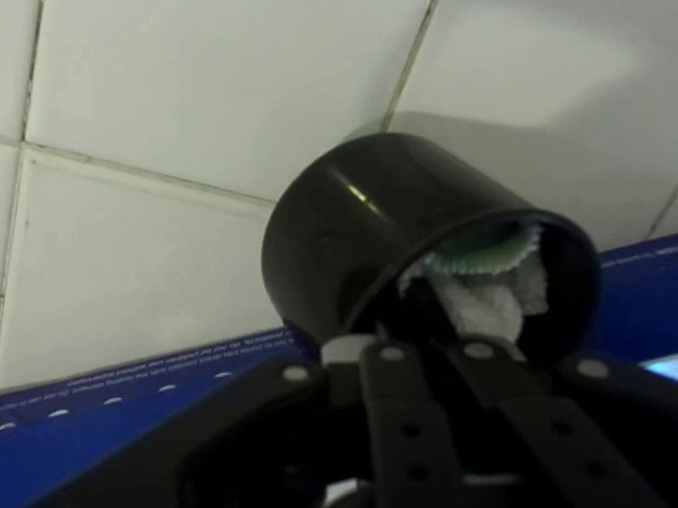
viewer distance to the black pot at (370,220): 174 millimeters
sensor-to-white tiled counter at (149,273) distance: 254 millimeters
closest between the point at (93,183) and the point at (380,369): The point at (380,369)
